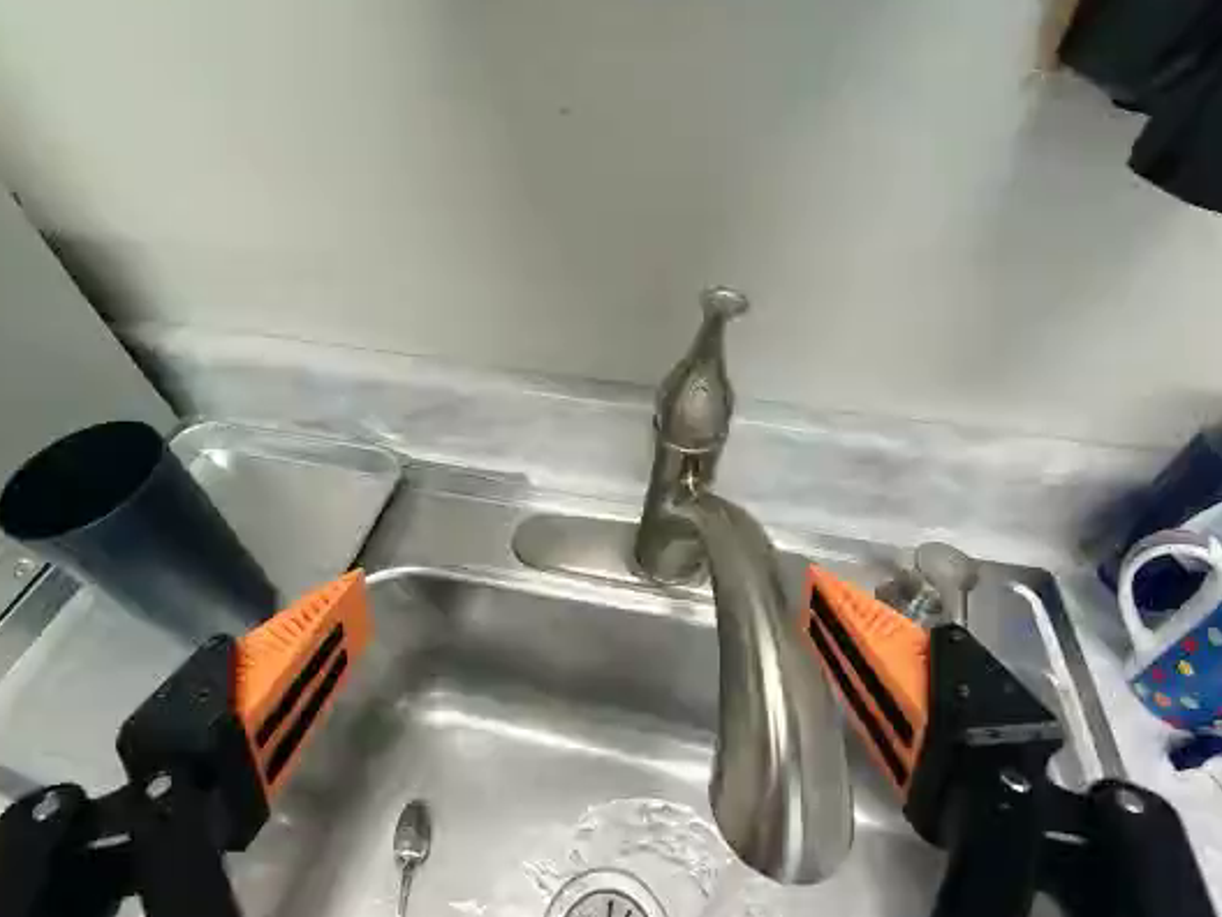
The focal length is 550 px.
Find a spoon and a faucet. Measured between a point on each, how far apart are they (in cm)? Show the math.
Spoon: pixel (413, 827), depth ≈ 50.9 cm
Faucet: pixel (778, 781), depth ≈ 19.2 cm
Gap across the image ≈ 32.0 cm
Depth gap = 50.9 − 19.2 = 31.7 cm
Straight-line distance = √(gap across the image² + depth gap²) = √(32.0² + 31.7²) = 45.0 cm
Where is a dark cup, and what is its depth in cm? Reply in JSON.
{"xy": [156, 524], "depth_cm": 31.6}
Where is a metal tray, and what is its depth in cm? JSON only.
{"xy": [28, 716], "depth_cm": 37.4}
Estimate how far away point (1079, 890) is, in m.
0.103
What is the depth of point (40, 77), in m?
0.372
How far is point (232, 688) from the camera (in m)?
0.121
